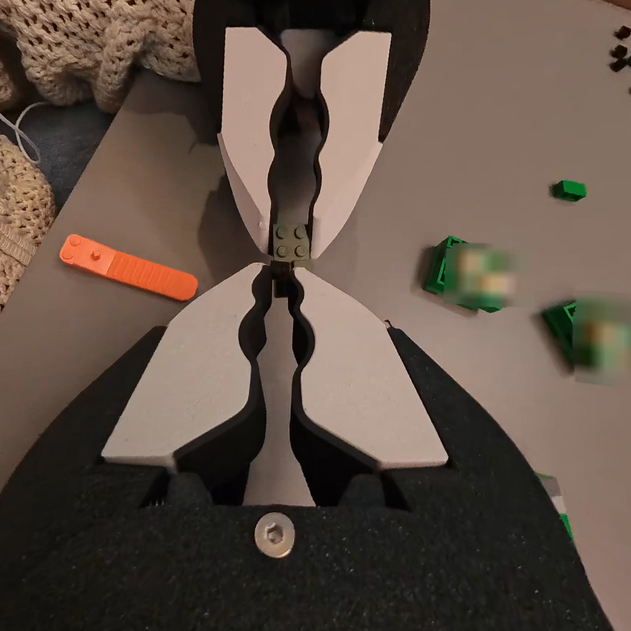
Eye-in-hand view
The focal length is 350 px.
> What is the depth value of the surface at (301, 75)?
I'd estimate 16.2 cm.
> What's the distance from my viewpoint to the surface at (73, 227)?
The surface at (73, 227) sits about 17.9 cm away.
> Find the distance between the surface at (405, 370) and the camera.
Approximately 8.6 cm.
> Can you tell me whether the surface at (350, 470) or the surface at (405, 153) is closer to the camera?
The closer one is the surface at (350, 470).
